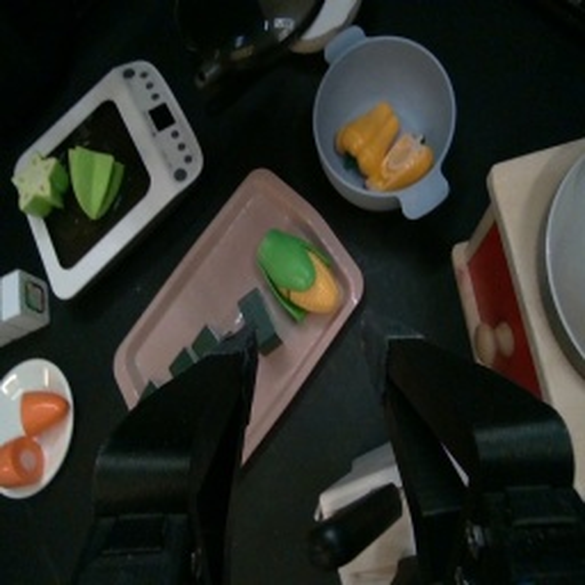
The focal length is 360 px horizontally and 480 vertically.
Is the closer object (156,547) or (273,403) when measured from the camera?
(156,547)

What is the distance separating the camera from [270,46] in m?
0.37

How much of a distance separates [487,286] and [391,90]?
0.17 metres

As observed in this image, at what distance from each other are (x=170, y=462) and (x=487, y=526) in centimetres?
6.3

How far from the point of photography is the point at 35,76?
1.360 ft

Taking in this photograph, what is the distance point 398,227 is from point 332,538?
9.81 inches

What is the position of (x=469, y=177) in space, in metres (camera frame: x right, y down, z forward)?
(0.164, -0.080, 0.333)

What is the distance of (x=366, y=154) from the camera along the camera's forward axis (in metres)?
0.32

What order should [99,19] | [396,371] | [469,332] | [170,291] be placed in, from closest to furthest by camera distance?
1. [396,371]
2. [469,332]
3. [170,291]
4. [99,19]

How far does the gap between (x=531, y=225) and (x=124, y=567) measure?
0.23 metres

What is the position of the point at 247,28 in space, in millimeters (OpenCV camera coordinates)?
(-49, -207, 376)

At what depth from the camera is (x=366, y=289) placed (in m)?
0.33

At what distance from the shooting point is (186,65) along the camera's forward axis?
42.4cm

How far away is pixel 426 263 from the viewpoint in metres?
0.32

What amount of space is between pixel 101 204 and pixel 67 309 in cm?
10.4

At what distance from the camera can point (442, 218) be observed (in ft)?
1.08

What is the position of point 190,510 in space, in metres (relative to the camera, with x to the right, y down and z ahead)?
(-0.020, 0.033, 0.070)

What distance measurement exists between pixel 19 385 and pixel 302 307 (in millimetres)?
295

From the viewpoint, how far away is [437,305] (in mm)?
312

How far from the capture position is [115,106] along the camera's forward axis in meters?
0.38

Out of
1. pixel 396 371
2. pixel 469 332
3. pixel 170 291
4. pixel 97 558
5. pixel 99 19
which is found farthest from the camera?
pixel 99 19

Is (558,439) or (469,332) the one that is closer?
(558,439)

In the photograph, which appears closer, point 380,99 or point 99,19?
point 380,99
